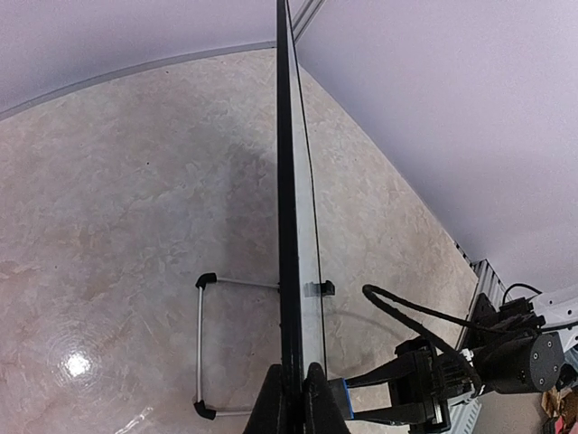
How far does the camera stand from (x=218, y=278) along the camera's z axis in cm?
35.5

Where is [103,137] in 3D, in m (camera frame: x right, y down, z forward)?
(-0.243, -0.104, 0.359)

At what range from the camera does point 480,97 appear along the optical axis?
0.525 m

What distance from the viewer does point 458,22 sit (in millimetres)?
477

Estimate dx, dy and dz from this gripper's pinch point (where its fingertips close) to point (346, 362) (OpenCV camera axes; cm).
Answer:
(7.2, 13.7, 28.8)

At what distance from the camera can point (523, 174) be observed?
0.533 metres

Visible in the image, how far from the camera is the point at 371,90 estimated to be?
0.675 meters

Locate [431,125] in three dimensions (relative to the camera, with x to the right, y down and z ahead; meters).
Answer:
(0.305, -0.199, 0.624)

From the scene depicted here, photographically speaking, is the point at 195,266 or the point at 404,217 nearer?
the point at 195,266

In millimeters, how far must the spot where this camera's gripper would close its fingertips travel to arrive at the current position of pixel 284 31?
161

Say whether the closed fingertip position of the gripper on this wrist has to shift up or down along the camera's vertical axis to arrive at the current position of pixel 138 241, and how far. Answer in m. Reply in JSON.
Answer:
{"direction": "up", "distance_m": 0.024}

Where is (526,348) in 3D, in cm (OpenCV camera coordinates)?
(21.5, 11.8, 21.6)

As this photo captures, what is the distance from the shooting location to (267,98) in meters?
0.554

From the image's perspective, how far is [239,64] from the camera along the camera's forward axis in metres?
0.565

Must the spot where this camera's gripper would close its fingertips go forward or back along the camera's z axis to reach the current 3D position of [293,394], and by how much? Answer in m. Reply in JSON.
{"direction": "back", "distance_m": 0.021}

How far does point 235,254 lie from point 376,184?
327 millimetres

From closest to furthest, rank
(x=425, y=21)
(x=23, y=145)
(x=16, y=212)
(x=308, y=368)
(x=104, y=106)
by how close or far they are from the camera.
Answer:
1. (x=308, y=368)
2. (x=16, y=212)
3. (x=23, y=145)
4. (x=104, y=106)
5. (x=425, y=21)

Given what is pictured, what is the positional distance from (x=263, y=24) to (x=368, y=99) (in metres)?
0.293

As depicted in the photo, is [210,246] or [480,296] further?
[480,296]

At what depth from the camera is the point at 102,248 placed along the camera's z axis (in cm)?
30.3

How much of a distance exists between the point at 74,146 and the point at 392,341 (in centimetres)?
51.4

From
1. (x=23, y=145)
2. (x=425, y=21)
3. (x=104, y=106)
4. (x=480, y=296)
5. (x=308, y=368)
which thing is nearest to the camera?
(x=308, y=368)

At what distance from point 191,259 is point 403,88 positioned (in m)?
0.557

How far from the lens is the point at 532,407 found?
0.538 m

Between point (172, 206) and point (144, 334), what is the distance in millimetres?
155

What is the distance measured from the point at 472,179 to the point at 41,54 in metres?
0.811

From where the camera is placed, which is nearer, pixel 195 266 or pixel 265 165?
pixel 195 266
